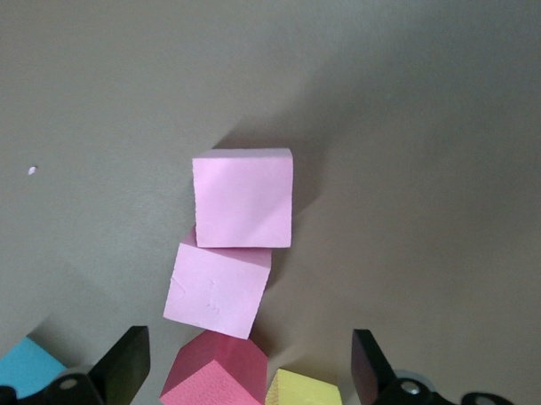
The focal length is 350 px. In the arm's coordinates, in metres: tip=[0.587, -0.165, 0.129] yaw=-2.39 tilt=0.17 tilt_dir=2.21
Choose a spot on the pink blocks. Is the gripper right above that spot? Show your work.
Pink blocks: pixel (242, 198)
Going straight down, the gripper lands at: (259, 280)
Offset right in the image ≈ -0.009 m
Offset up in the image ≈ 0.058 m
Image right, in the arm's axes = (cos(yaw), sin(yaw)) = (cos(-2.39), sin(-2.39)) = (-0.731, -0.683)
Image up, in the arm's axes = (-sin(yaw), cos(yaw)) = (0.683, -0.731)
Move = offset right × image right + offset up × image up = -0.009 × (-0.731, -0.683) + 0.058 × (0.683, -0.731) = (0.046, -0.036) m
Goal = tip + move = (0.587, -0.165) + (0.046, -0.036) = (0.633, -0.201) m
Length of the move = √(0.046² + (-0.036)²) = 0.058 m
Lined up (within 0.02 m)? 0.058 ≥ 0.02, so no
